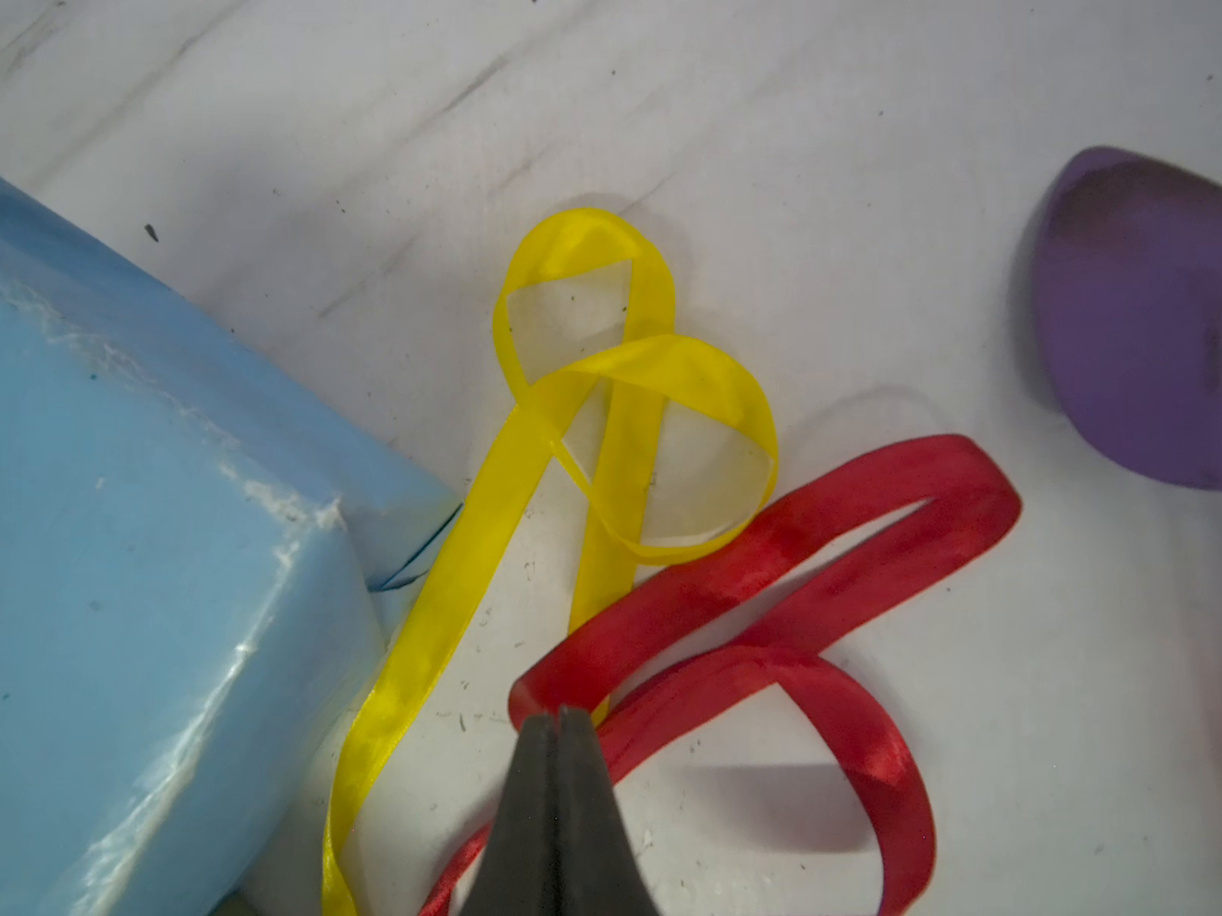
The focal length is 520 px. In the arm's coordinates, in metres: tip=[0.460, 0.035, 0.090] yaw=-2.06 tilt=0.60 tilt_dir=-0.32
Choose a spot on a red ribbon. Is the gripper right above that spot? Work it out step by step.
Red ribbon: pixel (940, 473)
Spot straight below the gripper: (579, 649)
Gap right in the picture ~ 0.111 m
Gap up in the picture ~ 0.053 m
Picture right, in the arm's axes = (cos(yaw), sin(yaw)) = (cos(-2.06), sin(-2.06)) = (-0.470, -0.883)
Picture up, in the arm's axes = (-sin(yaw), cos(yaw)) = (0.883, -0.470)
Move = gap right * picture right + gap up * picture up = 0.111 * (-0.470, -0.883) + 0.053 * (0.883, -0.470) = (-0.005, -0.123) m
Goal = tip + move = (0.460, 0.035) + (-0.005, -0.123) = (0.455, -0.088) m
Distance to move = sqrt((-0.005)**2 + (-0.123)**2) = 0.123 m
Lined up (within 0.02 m)? 0.123 >= 0.02, so no
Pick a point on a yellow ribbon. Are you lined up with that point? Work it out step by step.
Yellow ribbon: pixel (659, 365)
Spot straight below the gripper: (579, 649)
Gap right in the picture ~ 0.026 m
Gap up in the picture ~ 0.085 m
Picture right, in the arm's axes = (cos(yaw), sin(yaw)) = (cos(-2.06), sin(-2.06)) = (-0.470, -0.883)
Picture up, in the arm's axes = (-sin(yaw), cos(yaw)) = (0.883, -0.470)
Move = gap right * picture right + gap up * picture up = 0.026 * (-0.470, -0.883) + 0.085 * (0.883, -0.470) = (0.063, -0.063) m
Goal = tip + move = (0.460, 0.035) + (0.063, -0.063) = (0.523, -0.028) m
Distance to move = sqrt(0.063**2 + (-0.063)**2) = 0.089 m
Lined up (within 0.02 m)? 0.089 >= 0.02, so no
